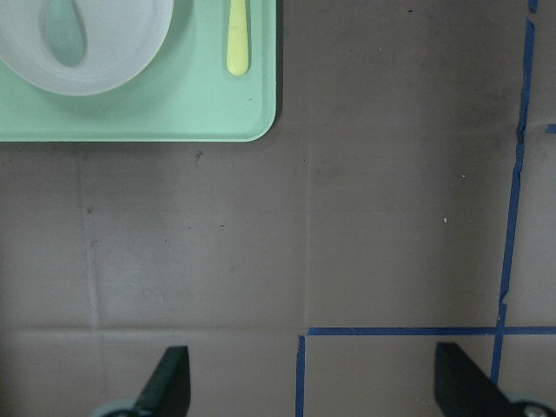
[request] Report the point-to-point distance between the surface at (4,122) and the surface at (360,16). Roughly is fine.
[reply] Straight-line distance, the surface at (4,122) to the surface at (360,16): 39 cm.
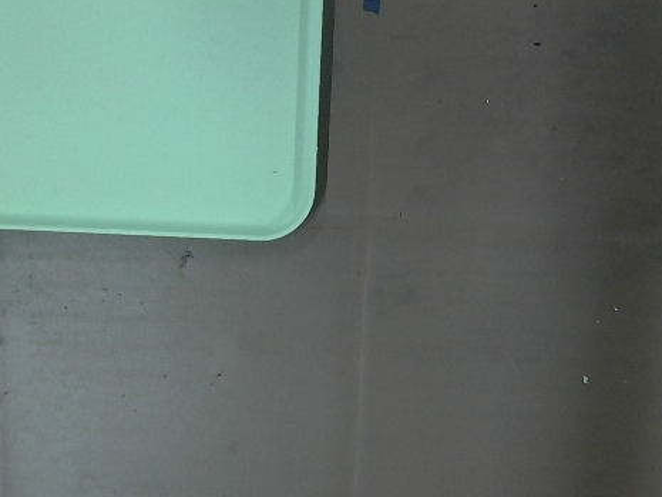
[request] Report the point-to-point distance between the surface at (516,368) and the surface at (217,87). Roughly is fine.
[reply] Straight-line distance, the surface at (516,368) to the surface at (217,87): 27 cm.
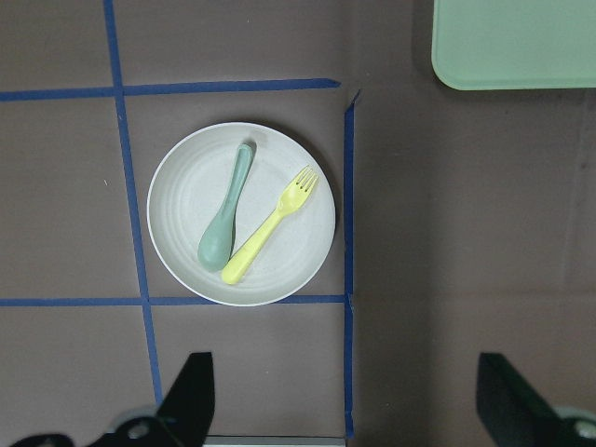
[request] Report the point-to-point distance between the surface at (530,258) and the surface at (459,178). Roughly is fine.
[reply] Straight-line distance, the surface at (530,258) to the surface at (459,178): 12 cm.
